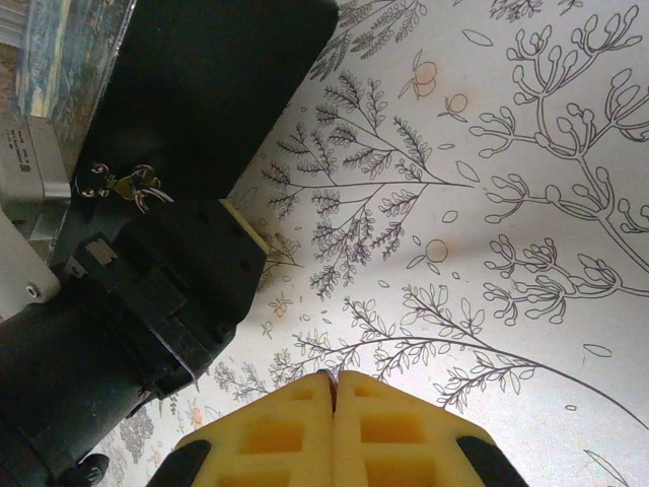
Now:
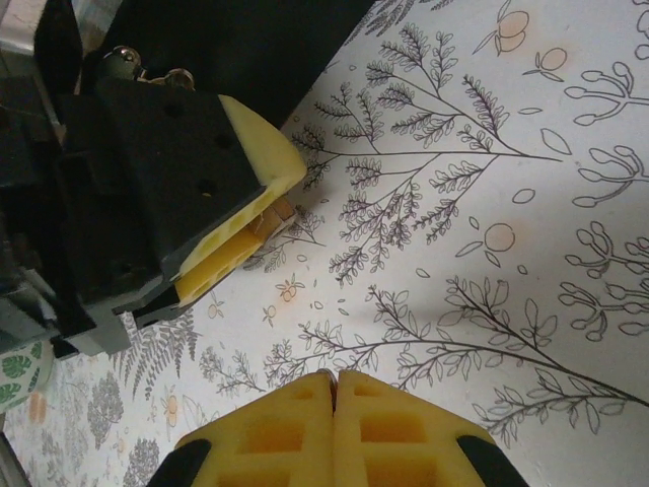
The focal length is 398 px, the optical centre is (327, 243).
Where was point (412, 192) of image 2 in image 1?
[366, 217]
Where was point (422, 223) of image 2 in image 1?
[377, 243]
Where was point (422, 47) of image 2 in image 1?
[358, 91]
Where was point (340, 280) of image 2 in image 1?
[320, 295]
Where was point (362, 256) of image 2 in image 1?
[335, 273]
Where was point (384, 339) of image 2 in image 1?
[362, 340]
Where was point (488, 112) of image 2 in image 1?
[415, 147]
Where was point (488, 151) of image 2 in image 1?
[420, 181]
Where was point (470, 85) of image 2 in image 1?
[399, 125]
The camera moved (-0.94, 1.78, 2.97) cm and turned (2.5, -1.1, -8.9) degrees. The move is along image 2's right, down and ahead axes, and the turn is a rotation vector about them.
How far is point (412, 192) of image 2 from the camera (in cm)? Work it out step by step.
Same point in image 1: (366, 217)
Lens distortion: small
With the camera's turn undone = (366, 217) rotated by (-2.5, 1.1, 8.9) degrees = (376, 241)
Parallax in y = 241 - 192 = 49 px
Pixels from centre = 241 - 243 = -2 px
Depth = (focal length * move down - pixels from centre * move ahead) / parallax = (398 * 1.78 - (-2) * 2.97) / 49 = (708.44 - (-5.94)) / 49 = 714.38 / 49 = 14.6 cm
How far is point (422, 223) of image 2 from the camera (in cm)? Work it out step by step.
Same point in image 1: (377, 243)
Lens distortion: small
With the camera's turn undone = (377, 243) rotated by (-2.5, 1.1, 8.9) degrees = (383, 269)
Parallax in y = 269 - 223 = 46 px
Pixels from centre = 269 - 243 = 26 px
Depth = (focal length * move down - pixels from centre * move ahead) / parallax = (398 * 1.78 - 26 * 2.97) / 46 = (708.44 - 77.22) / 46 = 631.22 / 46 = 13.7 cm
